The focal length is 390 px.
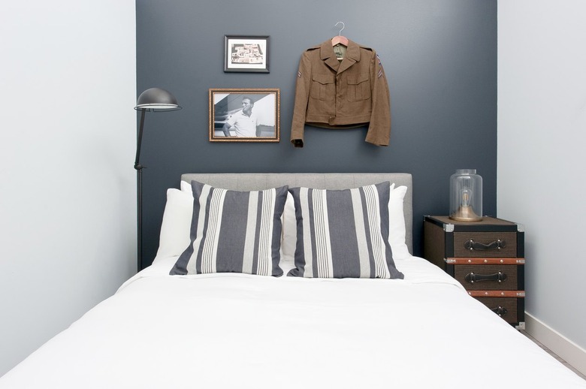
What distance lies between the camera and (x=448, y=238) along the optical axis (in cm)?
230

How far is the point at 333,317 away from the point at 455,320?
1.26ft

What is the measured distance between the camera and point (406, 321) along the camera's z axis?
4.08 feet

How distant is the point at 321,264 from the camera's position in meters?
1.86

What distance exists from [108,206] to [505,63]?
2.75 metres

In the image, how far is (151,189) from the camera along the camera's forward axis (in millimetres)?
2762

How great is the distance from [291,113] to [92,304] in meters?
1.72

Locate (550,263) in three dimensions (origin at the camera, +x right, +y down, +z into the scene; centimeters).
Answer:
(147, 39, 225)

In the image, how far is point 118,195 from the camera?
100.0 inches

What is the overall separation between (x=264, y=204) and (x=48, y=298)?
3.65ft

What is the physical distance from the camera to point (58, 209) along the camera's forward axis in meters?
1.92

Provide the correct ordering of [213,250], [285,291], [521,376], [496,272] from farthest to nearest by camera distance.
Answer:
[496,272] → [213,250] → [285,291] → [521,376]

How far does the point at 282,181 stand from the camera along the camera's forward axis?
8.50 feet

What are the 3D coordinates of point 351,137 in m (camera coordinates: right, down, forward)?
(0.41, -0.40, 2.75)

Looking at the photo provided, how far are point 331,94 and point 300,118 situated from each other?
282mm

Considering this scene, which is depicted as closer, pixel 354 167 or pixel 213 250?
pixel 213 250

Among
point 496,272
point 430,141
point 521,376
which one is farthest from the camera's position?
point 430,141

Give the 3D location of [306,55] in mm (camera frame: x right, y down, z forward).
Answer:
(94, -942, 2662)

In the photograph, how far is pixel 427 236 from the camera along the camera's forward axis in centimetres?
264

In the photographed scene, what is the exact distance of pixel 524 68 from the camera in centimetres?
245

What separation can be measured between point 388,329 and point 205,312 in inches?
23.4

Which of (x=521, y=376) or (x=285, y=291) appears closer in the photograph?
(x=521, y=376)

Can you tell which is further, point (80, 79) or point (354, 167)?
point (354, 167)
